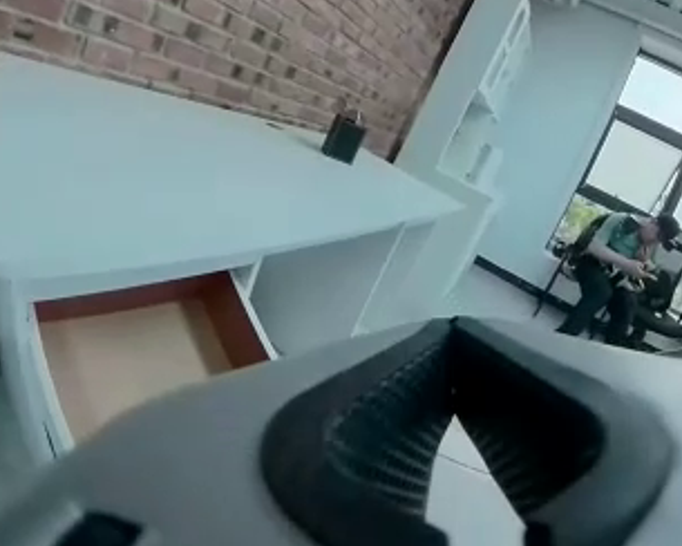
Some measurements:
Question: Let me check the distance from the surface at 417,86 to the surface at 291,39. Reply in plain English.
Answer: approx 0.98 m

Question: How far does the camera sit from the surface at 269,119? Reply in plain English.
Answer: Depth: 1.07 m.

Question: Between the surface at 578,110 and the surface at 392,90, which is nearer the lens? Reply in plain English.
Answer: The surface at 392,90 is closest.

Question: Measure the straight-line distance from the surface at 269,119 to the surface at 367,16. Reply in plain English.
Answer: Best guess: 0.55 m.

